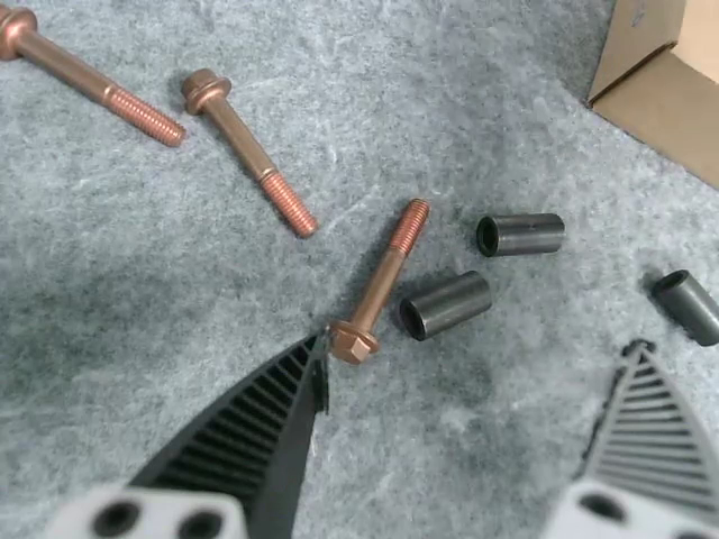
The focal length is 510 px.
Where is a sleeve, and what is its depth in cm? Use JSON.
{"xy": [447, 304], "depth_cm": 19.6}
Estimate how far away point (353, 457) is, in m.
0.18
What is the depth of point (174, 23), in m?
0.21
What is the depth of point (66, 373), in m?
0.17
